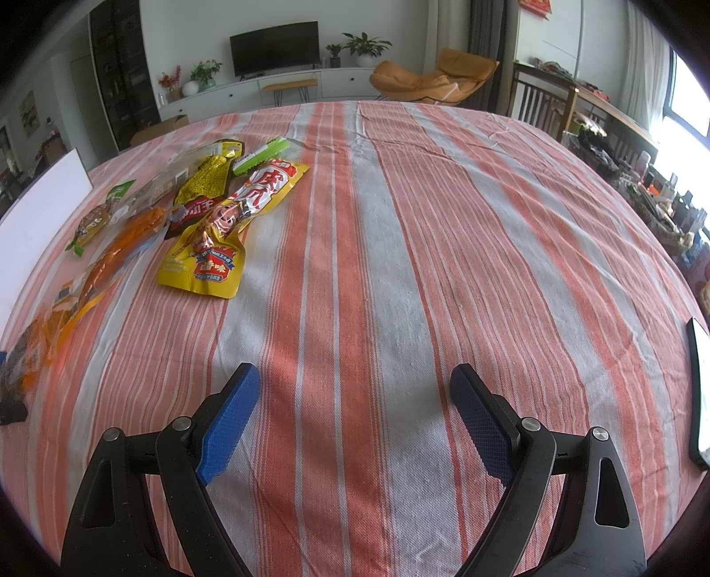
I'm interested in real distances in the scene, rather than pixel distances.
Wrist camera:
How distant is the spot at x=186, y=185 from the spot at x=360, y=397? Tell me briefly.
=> About 25.1 centimeters, straight-line.
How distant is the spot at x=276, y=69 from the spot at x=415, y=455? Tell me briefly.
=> About 306.1 centimeters, straight-line.
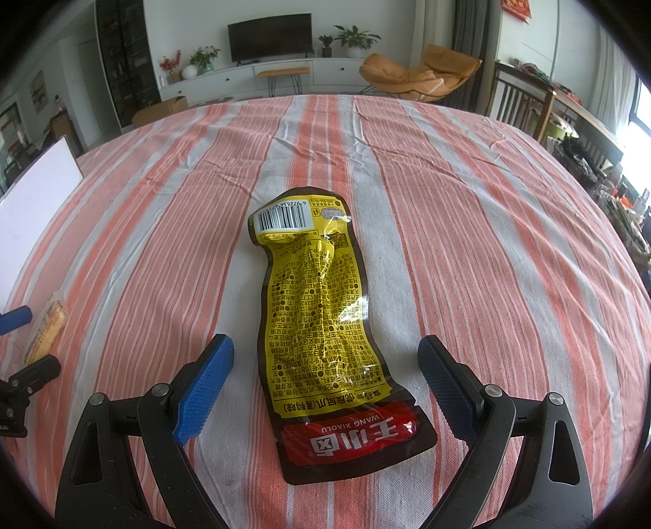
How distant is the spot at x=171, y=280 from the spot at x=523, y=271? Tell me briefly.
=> About 24.5 centimeters, straight-line.
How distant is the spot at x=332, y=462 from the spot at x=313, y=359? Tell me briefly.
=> About 4.7 centimeters, straight-line.
